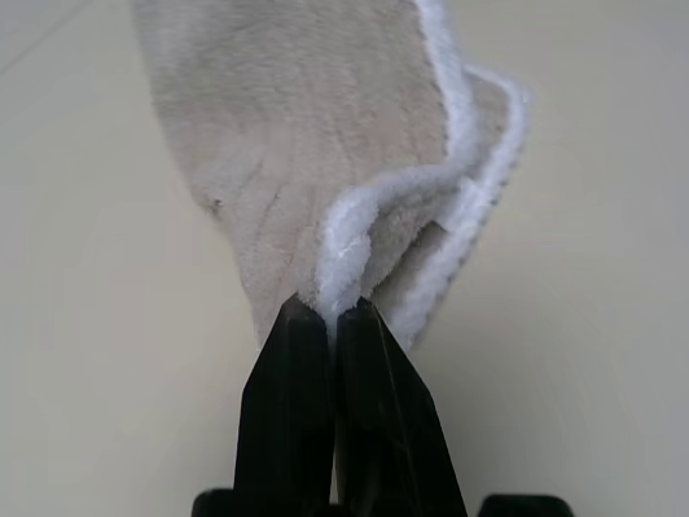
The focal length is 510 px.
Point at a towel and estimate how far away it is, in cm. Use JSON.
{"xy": [328, 118], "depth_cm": 20.6}
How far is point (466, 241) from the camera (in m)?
0.178
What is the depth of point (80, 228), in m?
0.262
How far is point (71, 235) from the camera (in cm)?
26.3
